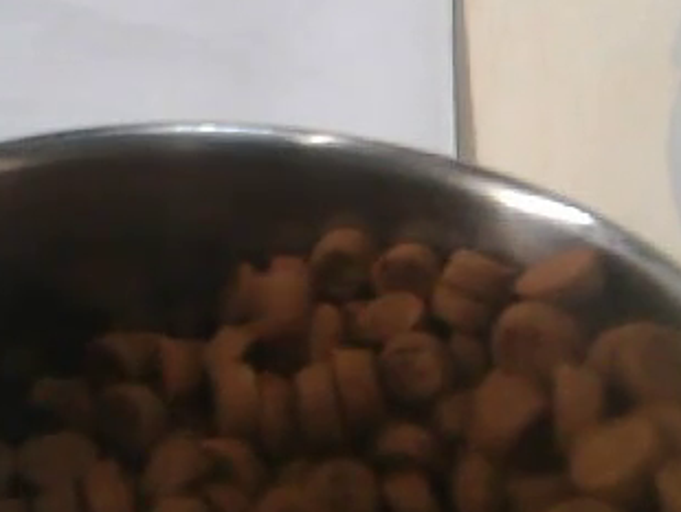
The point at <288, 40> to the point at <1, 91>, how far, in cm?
Roughly 12.2 cm.
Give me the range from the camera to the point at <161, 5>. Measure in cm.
Roughly 40.3 cm.
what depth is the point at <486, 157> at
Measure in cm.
Roughly 46.0 cm.
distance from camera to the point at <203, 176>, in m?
Roughly 0.123 m.
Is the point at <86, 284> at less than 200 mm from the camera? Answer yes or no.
Yes.
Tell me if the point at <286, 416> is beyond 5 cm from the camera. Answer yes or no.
Yes.
